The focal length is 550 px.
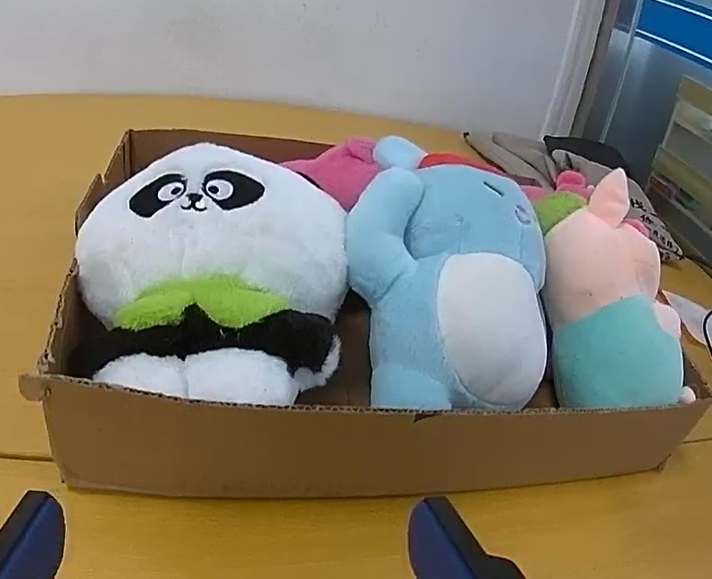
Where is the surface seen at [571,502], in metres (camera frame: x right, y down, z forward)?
(0.153, 0.136, 0.334)

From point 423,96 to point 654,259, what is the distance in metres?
0.735

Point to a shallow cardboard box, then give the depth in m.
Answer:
(348, 451), 0.256 m

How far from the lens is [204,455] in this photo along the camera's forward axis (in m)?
0.237

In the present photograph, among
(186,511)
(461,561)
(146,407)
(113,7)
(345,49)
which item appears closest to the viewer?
(461,561)

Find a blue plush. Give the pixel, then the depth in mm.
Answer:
(456, 286), 295 mm

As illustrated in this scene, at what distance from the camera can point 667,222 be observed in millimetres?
947

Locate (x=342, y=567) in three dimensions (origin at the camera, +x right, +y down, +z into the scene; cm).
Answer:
(-0.2, 14.2, 25.7)

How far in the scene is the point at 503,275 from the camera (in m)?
0.305

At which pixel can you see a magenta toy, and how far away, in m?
[344,170], 0.415 m

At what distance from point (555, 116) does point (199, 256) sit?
1041mm

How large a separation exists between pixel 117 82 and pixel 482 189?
0.762 metres

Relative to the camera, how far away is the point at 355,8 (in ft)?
2.876

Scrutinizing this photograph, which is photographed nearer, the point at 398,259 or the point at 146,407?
the point at 146,407

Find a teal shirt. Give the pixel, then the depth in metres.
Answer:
(615, 314), 0.342 metres

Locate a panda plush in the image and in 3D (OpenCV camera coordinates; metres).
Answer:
(205, 277), at (-0.073, -0.006, 0.263)

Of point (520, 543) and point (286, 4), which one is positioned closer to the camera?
point (520, 543)

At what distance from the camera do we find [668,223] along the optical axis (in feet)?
3.095

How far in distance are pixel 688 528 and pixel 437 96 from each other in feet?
2.842

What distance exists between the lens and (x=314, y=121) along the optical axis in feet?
2.924

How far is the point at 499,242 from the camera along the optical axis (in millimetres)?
313

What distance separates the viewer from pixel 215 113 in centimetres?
81.9
